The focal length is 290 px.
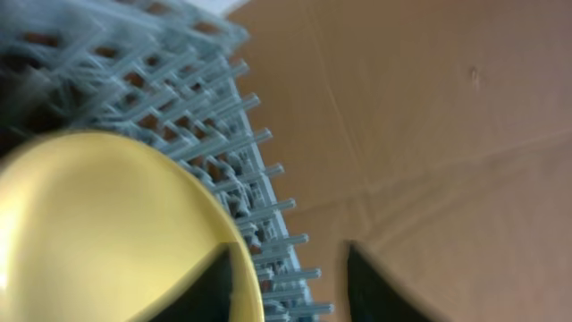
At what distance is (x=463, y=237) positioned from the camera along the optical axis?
42.6 centimetres

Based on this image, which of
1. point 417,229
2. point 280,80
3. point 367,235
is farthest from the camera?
point 280,80

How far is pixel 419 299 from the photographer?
1.526 feet

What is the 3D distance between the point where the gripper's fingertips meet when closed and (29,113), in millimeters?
283

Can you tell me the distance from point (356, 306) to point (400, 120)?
1.378ft

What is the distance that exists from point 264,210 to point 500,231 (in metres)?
0.337

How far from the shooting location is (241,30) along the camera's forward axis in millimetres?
444

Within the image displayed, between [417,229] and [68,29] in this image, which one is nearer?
[68,29]

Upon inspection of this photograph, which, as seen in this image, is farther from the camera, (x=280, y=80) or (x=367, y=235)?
(x=280, y=80)

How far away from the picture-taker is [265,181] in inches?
19.42

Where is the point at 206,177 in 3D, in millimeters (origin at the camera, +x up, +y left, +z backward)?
(-24, 101, -380)

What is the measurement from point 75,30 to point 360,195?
429mm

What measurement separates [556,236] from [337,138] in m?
0.322

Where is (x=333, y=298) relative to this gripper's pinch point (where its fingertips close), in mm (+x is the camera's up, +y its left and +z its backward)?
(-220, -93, -437)

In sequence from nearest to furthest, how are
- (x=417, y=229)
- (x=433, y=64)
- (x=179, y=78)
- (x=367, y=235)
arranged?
(x=179, y=78) → (x=433, y=64) → (x=417, y=229) → (x=367, y=235)

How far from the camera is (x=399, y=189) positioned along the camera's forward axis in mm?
457

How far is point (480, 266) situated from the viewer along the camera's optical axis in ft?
1.382

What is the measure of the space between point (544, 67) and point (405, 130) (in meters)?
0.179

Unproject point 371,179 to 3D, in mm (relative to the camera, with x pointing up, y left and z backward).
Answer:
(-32, -144, -474)

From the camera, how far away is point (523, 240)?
39.5 centimetres

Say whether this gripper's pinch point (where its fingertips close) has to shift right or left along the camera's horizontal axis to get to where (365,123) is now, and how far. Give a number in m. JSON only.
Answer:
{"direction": "right", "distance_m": 0.133}

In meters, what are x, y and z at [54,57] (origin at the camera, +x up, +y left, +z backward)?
(0.097, 0.217, -0.273)

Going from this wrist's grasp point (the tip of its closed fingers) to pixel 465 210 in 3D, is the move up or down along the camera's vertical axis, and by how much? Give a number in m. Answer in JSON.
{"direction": "down", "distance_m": 0.040}

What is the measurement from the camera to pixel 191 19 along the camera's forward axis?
0.359m

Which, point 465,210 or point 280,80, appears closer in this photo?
point 465,210

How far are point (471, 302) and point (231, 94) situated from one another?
1.575 feet

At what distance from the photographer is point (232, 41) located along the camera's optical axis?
43.9 cm
